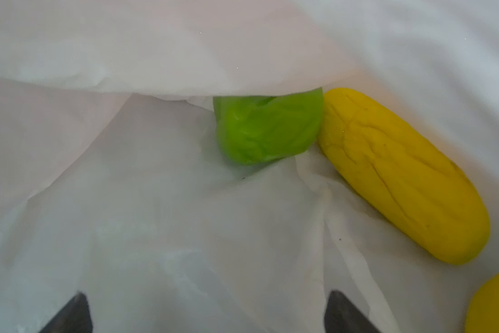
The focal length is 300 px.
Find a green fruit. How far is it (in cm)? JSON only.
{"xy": [267, 127], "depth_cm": 18.7}
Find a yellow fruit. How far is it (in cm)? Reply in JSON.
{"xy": [396, 170], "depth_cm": 17.6}
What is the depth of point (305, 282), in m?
0.170
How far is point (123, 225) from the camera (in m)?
0.191
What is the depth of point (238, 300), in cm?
16.3
